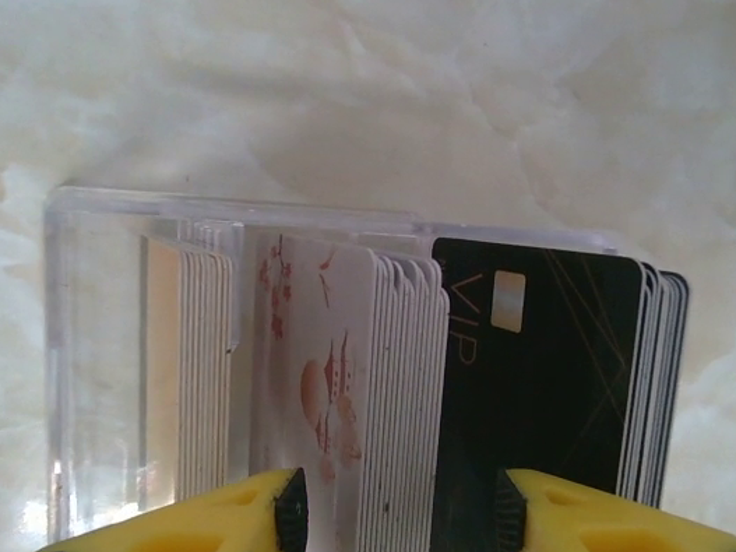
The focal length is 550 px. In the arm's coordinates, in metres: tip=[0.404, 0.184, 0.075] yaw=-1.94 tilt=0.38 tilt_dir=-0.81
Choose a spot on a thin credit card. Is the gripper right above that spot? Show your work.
Thin credit card: pixel (543, 320)
Where the gripper would land: (403, 496)
Error right in the picture: about 0.026 m
Error up in the picture: about 0.028 m
Picture right, in the arm's axes = (cos(yaw), sin(yaw)) = (cos(-1.94), sin(-1.94)) = (-0.361, -0.933)
Picture up, in the arm's axes = (-sin(yaw), cos(yaw)) = (0.933, -0.361)
Move = error right * picture right + error up * picture up = 0.026 * (-0.361, -0.933) + 0.028 * (0.933, -0.361) = (0.017, -0.034) m
Target = tip + move = (0.404, 0.184) + (0.017, -0.034) = (0.421, 0.150) m
Length of the move = sqrt(0.017^2 + (-0.034)^2) = 0.038 m
Lined up (within 0.02 m)? 0.038 >= 0.02, so no
